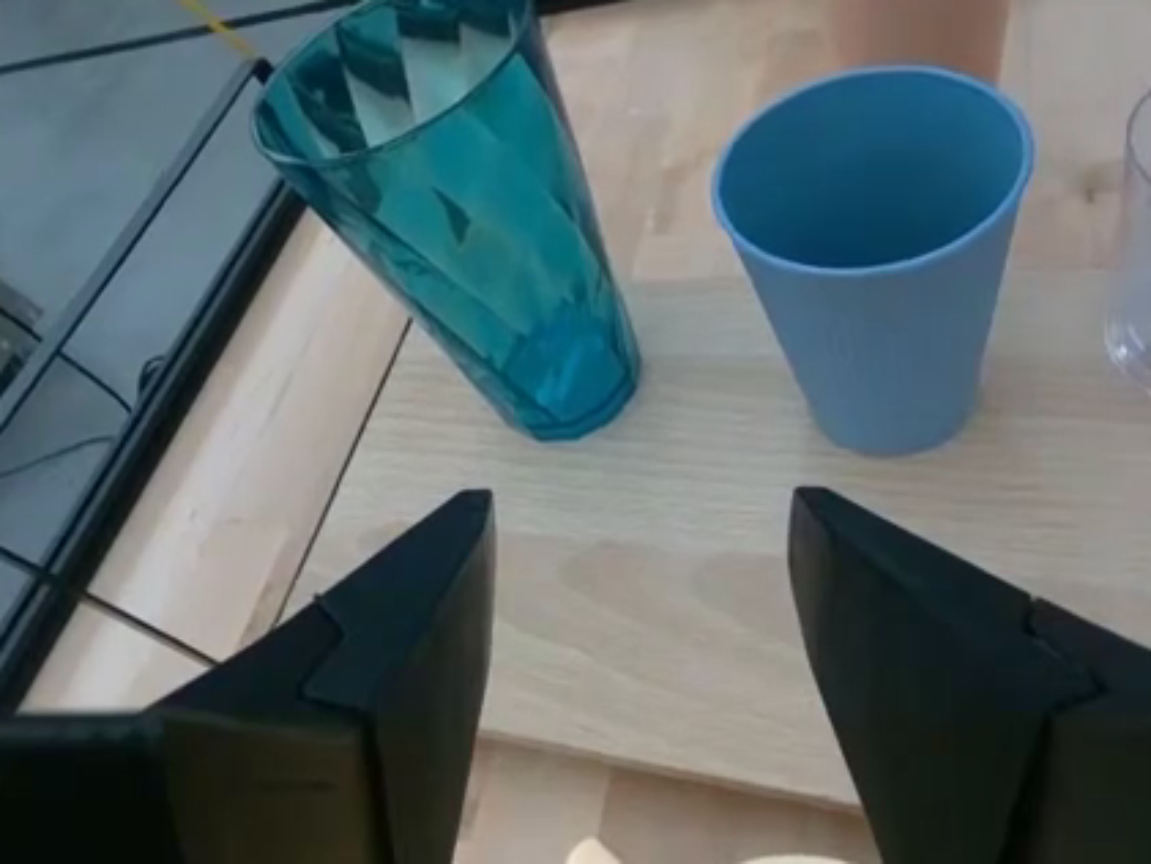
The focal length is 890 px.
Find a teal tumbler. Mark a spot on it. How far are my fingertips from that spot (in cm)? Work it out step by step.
Where the fingertips would meet: at (647, 536), depth ~ 11.0 cm
Teal tumbler: at (468, 209), depth ~ 25.1 cm
Forward = object depth - fingertip depth = 25.1 - 11.0 = 14.1 cm
Right of the fingertips ~ -3.7 cm
Down from the fingertips ~ -6.8 cm
Total distance = sqrt(forward**2 + right**2 + down**2) = sqrt(14.1**2 + (-3.7)**2 + (-6.8)**2) = 16.1 cm
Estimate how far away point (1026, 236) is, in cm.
38.6
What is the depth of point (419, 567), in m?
0.082
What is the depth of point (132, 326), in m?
2.130
